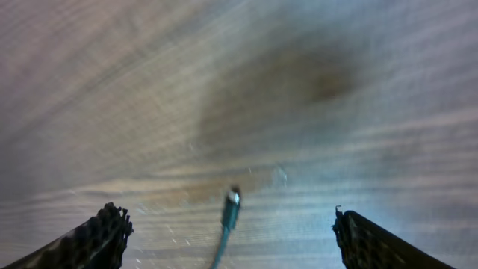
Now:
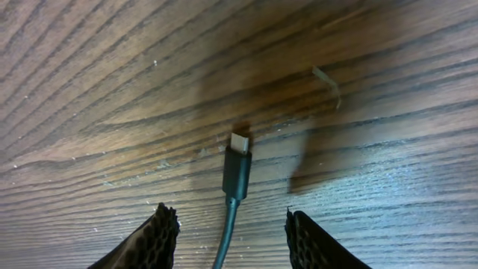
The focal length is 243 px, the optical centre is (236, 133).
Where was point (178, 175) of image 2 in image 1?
[193, 210]
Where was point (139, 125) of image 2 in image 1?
[173, 178]
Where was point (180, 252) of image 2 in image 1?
[182, 263]
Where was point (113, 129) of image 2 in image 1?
[155, 178]
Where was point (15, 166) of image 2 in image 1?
[73, 192]
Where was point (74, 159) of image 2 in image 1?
[121, 192]
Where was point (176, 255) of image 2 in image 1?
[179, 265]
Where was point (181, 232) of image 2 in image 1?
[187, 248]
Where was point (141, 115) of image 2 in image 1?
[176, 173]
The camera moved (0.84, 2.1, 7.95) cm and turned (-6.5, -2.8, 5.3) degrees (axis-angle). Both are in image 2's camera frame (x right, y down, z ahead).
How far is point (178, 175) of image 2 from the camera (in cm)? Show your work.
Match in image 1: (193, 210)
Lens distortion: small
Without the rotation = (193, 210) rotated by (6.5, 2.8, -5.3) degrees = (212, 183)
Shift in x = 212 - 178 = 34 px
Pixels from centre = 212 - 236 = -24 px
Depth = (focal length × move right - pixels from centre × move ahead) / shift = (243 × 0.84 - (-24) × 7.95) / 34 = (204.12 - (-190.8)) / 34 = 394.92 / 34 = 11.6 cm
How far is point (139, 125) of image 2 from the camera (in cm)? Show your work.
Match in image 1: (173, 178)
Lens distortion: small
Without the rotation = (173, 178) rotated by (6.5, 2.8, -5.3) degrees = (189, 155)
Shift in x = 189 - 139 = 50 px
Pixels from centre = 189 - 236 = -47 px
Depth = (focal length × move right - pixels from centre × move ahead) / shift = (243 × 0.84 - (-47) × 7.95) / 50 = (204.12 - (-373.65)) / 50 = 577.77 / 50 = 11.6 cm
